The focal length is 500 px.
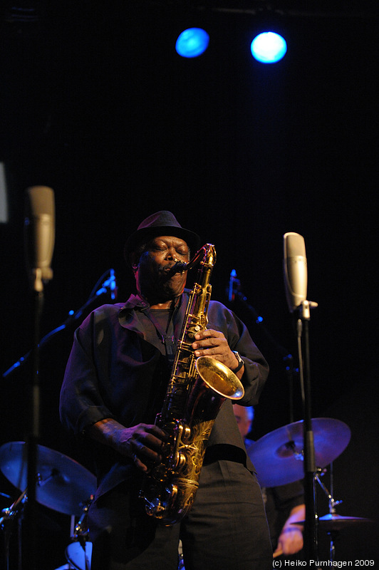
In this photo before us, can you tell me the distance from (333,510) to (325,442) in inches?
23.9

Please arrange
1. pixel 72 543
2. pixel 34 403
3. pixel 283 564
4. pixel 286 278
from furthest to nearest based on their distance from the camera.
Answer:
pixel 283 564 → pixel 72 543 → pixel 286 278 → pixel 34 403

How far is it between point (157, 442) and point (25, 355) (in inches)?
115

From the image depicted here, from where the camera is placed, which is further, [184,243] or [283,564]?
[283,564]

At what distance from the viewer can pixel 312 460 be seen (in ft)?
7.44

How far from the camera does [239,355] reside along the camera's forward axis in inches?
118

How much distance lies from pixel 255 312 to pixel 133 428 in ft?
11.1

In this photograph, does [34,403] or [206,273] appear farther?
[206,273]

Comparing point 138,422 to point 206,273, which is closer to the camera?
point 138,422

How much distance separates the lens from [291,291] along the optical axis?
2549mm

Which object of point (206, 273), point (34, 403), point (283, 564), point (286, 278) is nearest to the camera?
point (34, 403)

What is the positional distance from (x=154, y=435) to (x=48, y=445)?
3.42 m

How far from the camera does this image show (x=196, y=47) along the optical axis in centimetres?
581

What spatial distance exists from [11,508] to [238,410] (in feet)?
8.60

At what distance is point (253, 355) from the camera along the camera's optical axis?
3287 mm

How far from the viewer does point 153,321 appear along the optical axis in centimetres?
337

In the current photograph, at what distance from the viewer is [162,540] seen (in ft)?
8.59

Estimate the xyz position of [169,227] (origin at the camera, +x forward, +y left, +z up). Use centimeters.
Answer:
(369, 15, 42)

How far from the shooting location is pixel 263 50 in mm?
5734

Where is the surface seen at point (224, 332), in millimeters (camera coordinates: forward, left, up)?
(3314, -234, -315)

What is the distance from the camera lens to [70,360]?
3.15m

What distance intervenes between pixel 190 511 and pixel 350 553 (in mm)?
4055

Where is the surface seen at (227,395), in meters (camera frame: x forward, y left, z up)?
(2.84, -0.22, -0.63)
